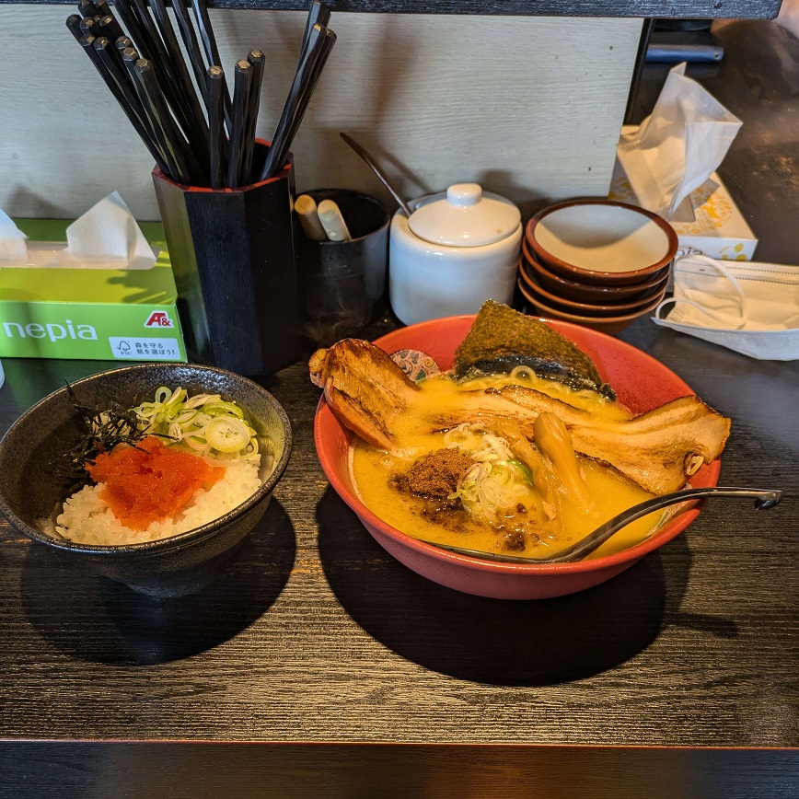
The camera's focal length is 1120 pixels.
Q1. How far would I have to move to get from the stacked brown bowl at (596, 262) to the chopstick at (299, 98) in a straight line?
A1. 10.0 inches.

Q2. Estimate how far from the lens the red ramen bowl at (496, 575) is.
A2. 22.3 inches.

Q3. What's the z-distance of the metal spoon in ramen from the camera?
A3. 23.1 inches.

Q4. The sliced chashu pork at (593, 434) is how far from the camera?
A4. 26.0 inches.

Q5. Which is closer to where the photo was taken from, the chopstick at (299, 98) or the stacked brown bowl at (596, 262)?
A5. The chopstick.

